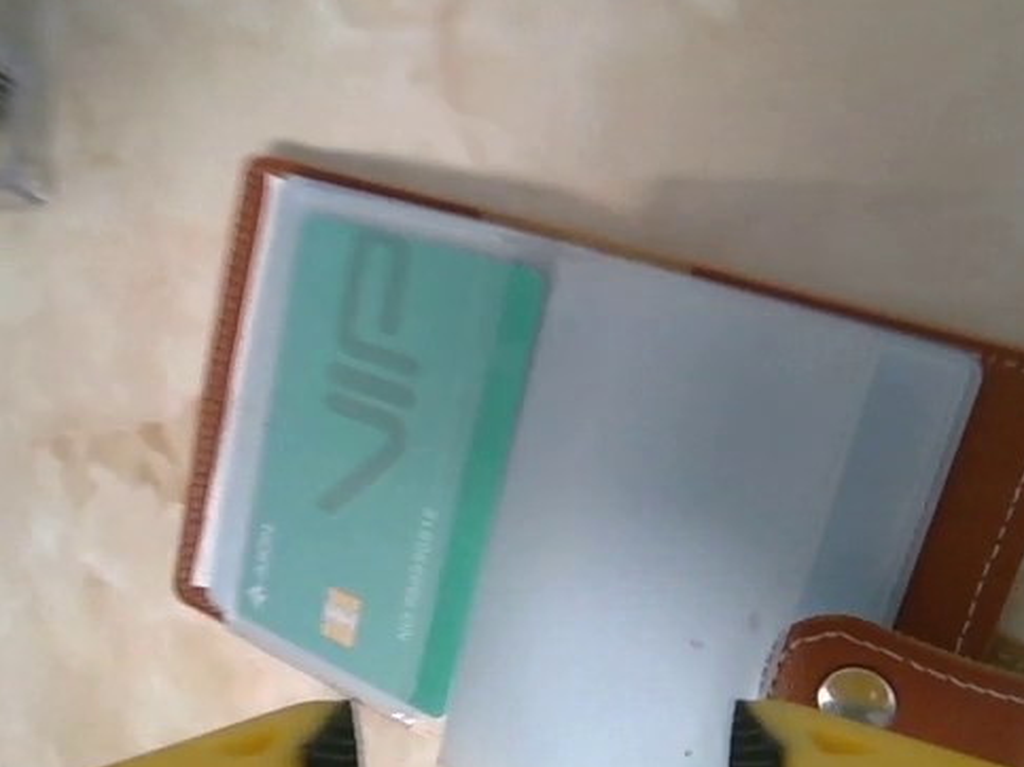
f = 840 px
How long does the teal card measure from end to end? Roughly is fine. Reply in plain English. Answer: Looks like 86 mm.
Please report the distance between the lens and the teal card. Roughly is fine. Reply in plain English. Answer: Depth: 151 mm.
